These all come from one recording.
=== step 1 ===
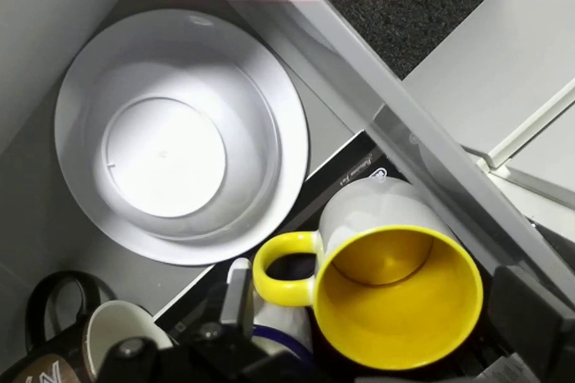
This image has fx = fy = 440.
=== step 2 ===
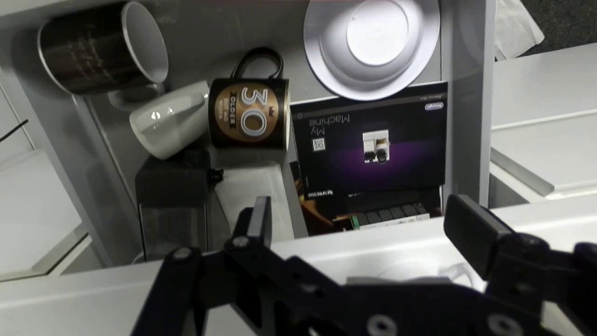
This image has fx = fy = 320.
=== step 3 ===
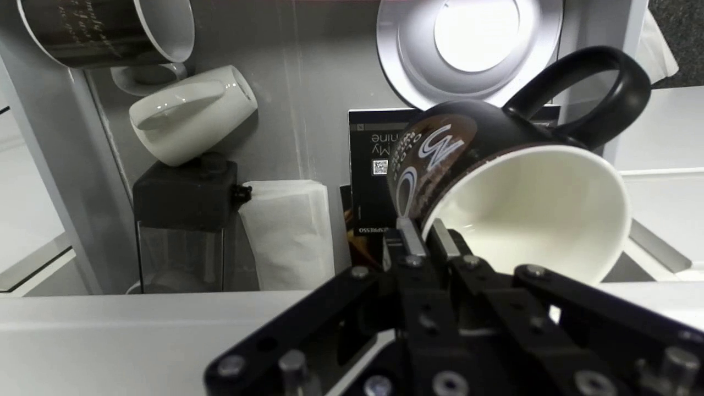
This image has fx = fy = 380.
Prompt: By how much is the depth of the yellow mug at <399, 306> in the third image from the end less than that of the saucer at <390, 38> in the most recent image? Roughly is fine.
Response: 8 cm

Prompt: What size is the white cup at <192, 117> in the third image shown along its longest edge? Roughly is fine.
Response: Approx. 11 cm

